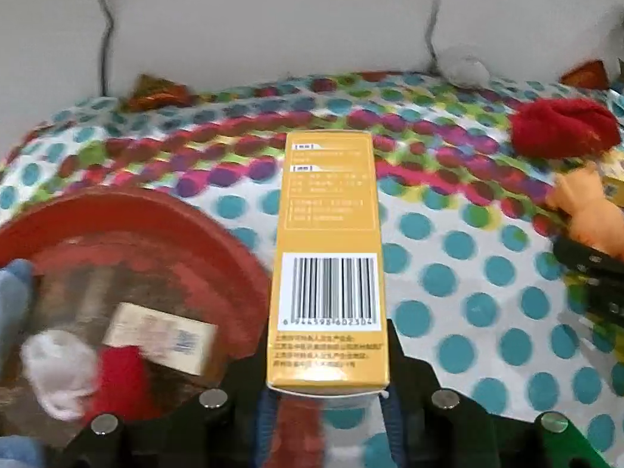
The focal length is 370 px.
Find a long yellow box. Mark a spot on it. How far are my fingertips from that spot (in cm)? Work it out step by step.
Where the fingertips would meet: at (327, 325), depth ≈ 13.1 cm
Long yellow box: at (328, 248), depth ≈ 9.7 cm
Ahead = object depth − fingertip depth = 9.7 − 13.1 = -3.4 cm
Right of the fingertips ≈ 0.0 cm
Down from the fingertips ≈ -3.0 cm
Total distance = √(ahead² + right² + down²) = √((-3.4)² + 0.0² + (-3.0)²) = 4.5 cm
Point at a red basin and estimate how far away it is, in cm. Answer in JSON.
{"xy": [191, 216], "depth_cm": 21.3}
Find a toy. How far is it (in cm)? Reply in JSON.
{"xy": [593, 216], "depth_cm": 20.8}
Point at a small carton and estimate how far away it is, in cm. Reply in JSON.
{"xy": [161, 338], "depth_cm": 17.1}
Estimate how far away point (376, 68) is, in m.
0.386
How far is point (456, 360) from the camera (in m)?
0.193
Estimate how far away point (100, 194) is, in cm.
22.8
